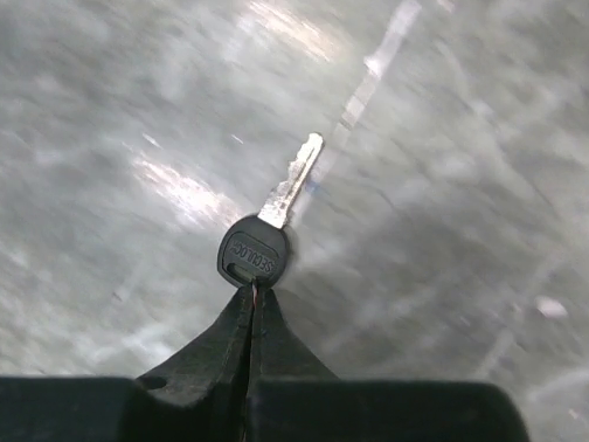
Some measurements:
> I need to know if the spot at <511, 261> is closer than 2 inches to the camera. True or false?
false
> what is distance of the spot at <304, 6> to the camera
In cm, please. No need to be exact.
14 centimetres
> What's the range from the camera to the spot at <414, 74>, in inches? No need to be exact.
5 inches
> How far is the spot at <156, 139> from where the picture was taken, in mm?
150 millimetres
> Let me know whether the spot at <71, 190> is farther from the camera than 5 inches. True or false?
true
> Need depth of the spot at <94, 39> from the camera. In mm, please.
146 millimetres
